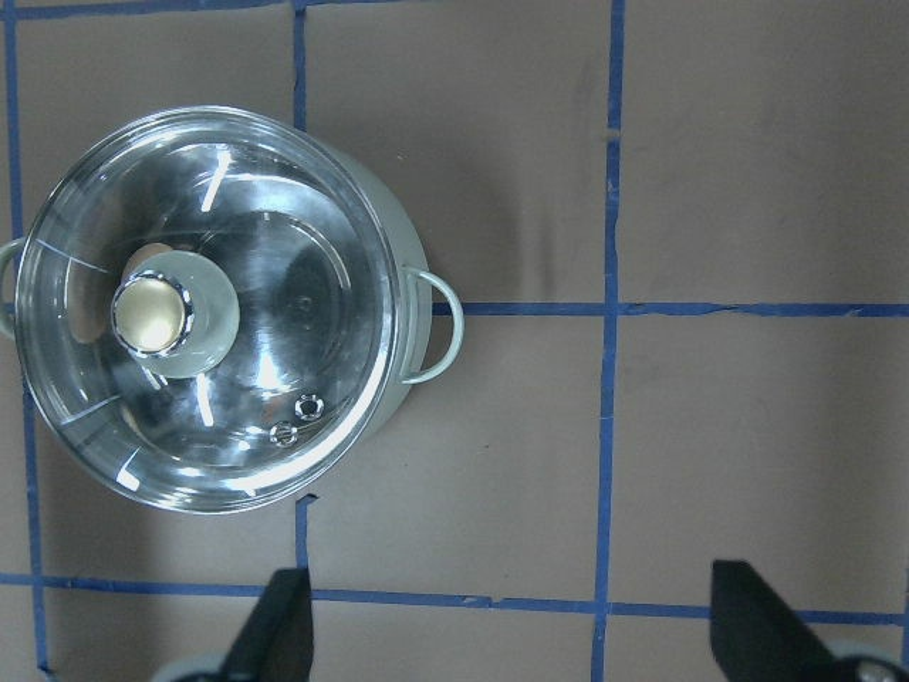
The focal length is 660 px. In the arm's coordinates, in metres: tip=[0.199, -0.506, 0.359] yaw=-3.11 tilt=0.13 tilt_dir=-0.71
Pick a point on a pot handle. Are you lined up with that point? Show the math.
Pot handle: at (423, 375)
Spot straight below the gripper: (519, 402)
Error right in the picture ≈ -0.056 m
Error up in the picture ≈ 0.032 m
Picture right, in the arm's axes = (cos(yaw), sin(yaw)) = (cos(-3.11), sin(-3.11)) = (-1.000, -0.032)
Picture up, in the arm's axes = (-sin(yaw), cos(yaw)) = (0.032, -1.000)
Move = error right × picture right + error up × picture up = -0.056 × (-1.000, -0.032) + 0.032 × (0.032, -1.000) = (0.057, -0.030) m
Goal = tip + move = (0.199, -0.506) + (0.057, -0.030) = (0.256, -0.536) m
Distance to move = √(0.057² + (-0.030)²) = 0.064 m
Lined up (within 0.02 m)? 0.064 ≥ 0.02, so no
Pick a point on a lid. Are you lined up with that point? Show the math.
Lid: at (206, 294)
Spot straight below the gripper: (519, 402)
Error right in the picture ≈ -0.163 m
Error up in the picture ≈ 0.082 m
Picture right, in the arm's axes = (cos(yaw), sin(yaw)) = (cos(-3.11), sin(-3.11)) = (-1.000, -0.032)
Picture up, in the arm's axes = (-sin(yaw), cos(yaw)) = (0.032, -1.000)
Move = error right × picture right + error up × picture up = -0.163 × (-1.000, -0.032) + 0.082 × (0.032, -1.000) = (0.166, -0.077) m
Goal = tip + move = (0.199, -0.506) + (0.166, -0.077) = (0.365, -0.583) m
Distance to move = √(0.166² + (-0.077)²) = 0.183 m
Lined up (within 0.02 m)? 0.183 ≥ 0.02, so no
